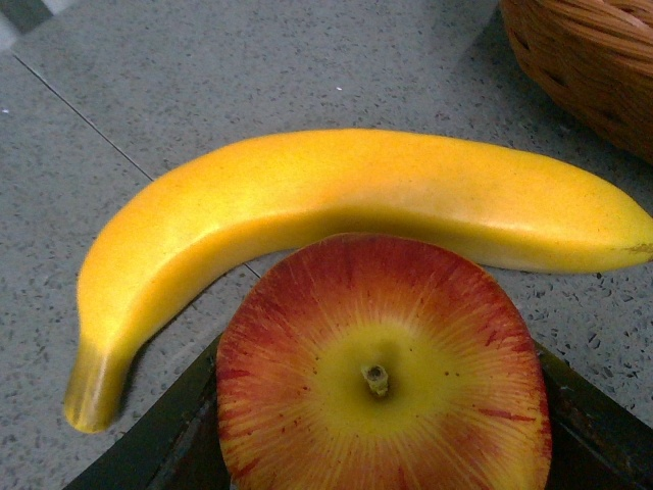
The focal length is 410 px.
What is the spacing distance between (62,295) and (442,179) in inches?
6.04

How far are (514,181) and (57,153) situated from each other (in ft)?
0.681

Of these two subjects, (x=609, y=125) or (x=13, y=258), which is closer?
(x=609, y=125)

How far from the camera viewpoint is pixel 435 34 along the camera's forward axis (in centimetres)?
20.3

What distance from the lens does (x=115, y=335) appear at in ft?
0.431

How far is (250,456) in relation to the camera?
6.6 cm

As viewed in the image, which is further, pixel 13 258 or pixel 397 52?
pixel 397 52

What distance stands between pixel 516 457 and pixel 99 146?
0.699ft

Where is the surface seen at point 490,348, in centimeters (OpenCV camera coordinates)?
(2.8, 1.7, 7.0)

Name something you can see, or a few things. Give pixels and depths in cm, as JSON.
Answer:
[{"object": "apple", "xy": [378, 373], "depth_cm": 7.0}, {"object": "banana", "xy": [337, 204], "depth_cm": 12.6}]

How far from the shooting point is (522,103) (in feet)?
0.580

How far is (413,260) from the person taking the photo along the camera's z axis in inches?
3.02

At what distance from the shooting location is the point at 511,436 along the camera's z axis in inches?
2.50

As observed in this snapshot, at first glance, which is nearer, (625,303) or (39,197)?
(625,303)

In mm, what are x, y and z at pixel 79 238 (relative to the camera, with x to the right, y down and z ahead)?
(-107, -5, 176)

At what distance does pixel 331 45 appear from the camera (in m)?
0.209

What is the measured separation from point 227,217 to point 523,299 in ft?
0.342

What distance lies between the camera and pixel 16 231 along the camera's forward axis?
0.182m
